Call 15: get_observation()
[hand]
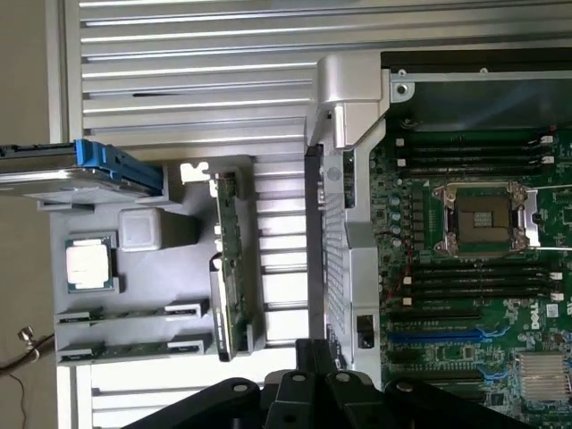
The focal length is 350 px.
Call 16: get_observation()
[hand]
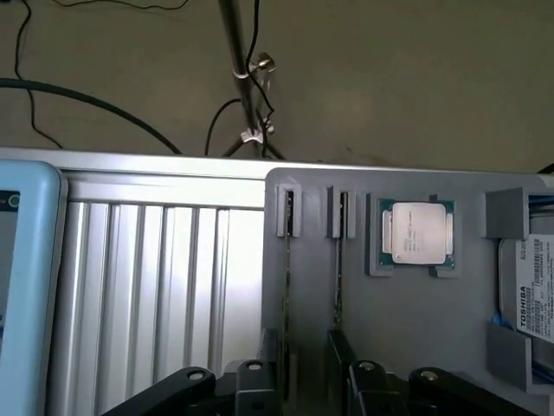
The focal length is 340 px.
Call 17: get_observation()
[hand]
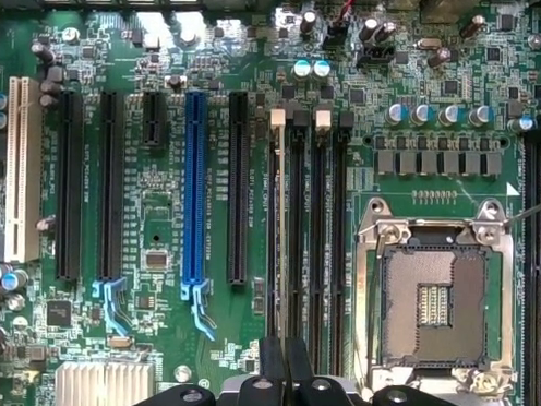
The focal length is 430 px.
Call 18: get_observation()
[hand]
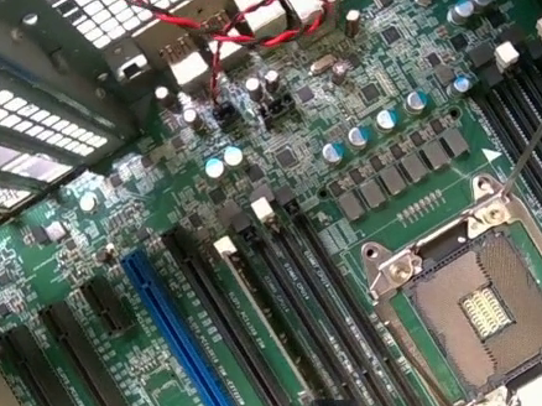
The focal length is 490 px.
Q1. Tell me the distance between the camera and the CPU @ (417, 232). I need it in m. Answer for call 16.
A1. 0.233

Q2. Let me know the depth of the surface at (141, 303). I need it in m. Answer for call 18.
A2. 0.212

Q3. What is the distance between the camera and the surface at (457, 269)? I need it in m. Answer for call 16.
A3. 0.235

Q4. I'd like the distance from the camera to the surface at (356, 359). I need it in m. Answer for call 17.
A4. 0.211

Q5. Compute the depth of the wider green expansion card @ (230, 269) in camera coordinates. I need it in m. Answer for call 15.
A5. 0.305

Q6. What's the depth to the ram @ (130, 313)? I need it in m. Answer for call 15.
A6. 0.360

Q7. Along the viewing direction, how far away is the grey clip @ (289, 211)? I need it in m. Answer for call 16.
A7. 0.226

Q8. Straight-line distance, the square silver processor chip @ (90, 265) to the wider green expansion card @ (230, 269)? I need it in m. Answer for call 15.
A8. 0.159

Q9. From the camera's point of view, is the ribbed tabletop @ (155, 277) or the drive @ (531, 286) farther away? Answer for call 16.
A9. ribbed tabletop

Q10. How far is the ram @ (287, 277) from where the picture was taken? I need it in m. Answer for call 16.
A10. 0.241

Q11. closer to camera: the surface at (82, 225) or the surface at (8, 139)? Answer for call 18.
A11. surface at (8, 139)

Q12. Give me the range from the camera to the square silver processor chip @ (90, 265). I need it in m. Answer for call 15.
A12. 0.356

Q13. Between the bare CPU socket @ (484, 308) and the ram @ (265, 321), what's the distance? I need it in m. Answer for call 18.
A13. 0.094

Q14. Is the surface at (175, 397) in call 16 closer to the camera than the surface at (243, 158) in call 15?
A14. yes

